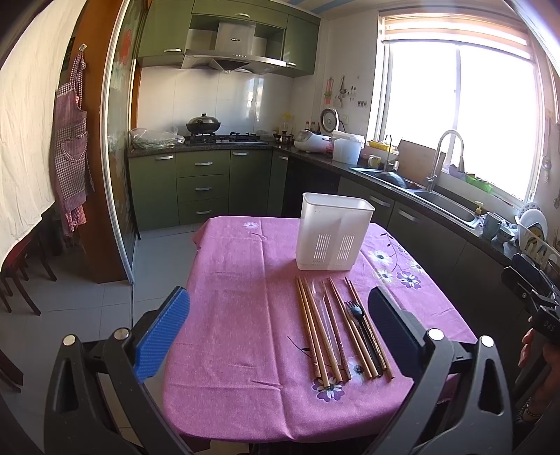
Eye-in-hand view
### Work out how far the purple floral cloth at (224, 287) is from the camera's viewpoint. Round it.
I'd estimate 15 inches.

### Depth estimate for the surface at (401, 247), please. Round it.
24 inches.

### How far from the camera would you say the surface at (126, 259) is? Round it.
Somewhere near 44 inches.

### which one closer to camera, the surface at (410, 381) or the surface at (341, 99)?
The surface at (410, 381) is the nearer one.

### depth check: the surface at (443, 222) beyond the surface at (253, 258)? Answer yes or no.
Yes

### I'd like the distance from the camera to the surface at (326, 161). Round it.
54 inches.

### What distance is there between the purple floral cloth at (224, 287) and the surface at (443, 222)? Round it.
Roughly 34 inches in a straight line.

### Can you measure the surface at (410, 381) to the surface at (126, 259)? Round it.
About 59 inches.

